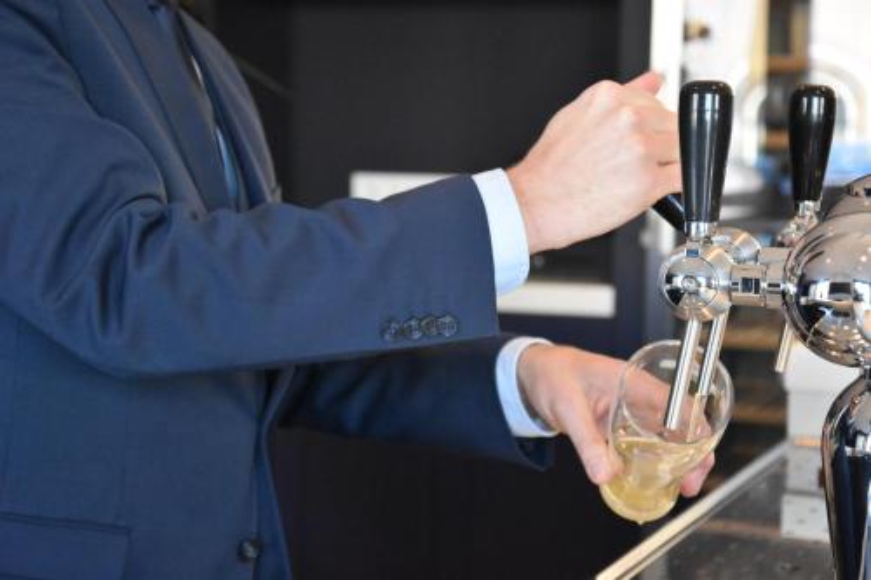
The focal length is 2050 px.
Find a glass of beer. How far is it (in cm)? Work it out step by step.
Location: (657, 441)
Opposite edges: (631, 519), (680, 343)
Apparent size = √((680 - 631)² + (519 - 343)²) = 183 px
Real size ≈ 15.0 cm
Depth = focal length · real size / apparent size = 2050 · 15.0 / 183 = 168.0 cm
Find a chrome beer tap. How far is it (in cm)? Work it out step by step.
Location: (702, 239)
Opposite edges: (675, 427), (709, 82)
Apparent size = √((709 - 675)² + (427 - 82)²) = 347 px
Real size ≈ 23.7 cm
Depth = focal length · real size / apparent size = 2050 · 23.7 / 347 = 140.0 cm
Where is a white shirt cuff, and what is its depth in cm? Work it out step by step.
Location: (504, 230)
Opposite edges: (493, 169), (514, 288)
Apparent size = √((514 - 493)² + (288 - 169)²) = 121 px
Real size ≈ 10.1 cm
Depth = focal length · real size / apparent size = 2050 · 10.1 / 121 = 171.1 cm
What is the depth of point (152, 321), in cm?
172.4
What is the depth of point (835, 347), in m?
1.368
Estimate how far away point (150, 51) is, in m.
1.973
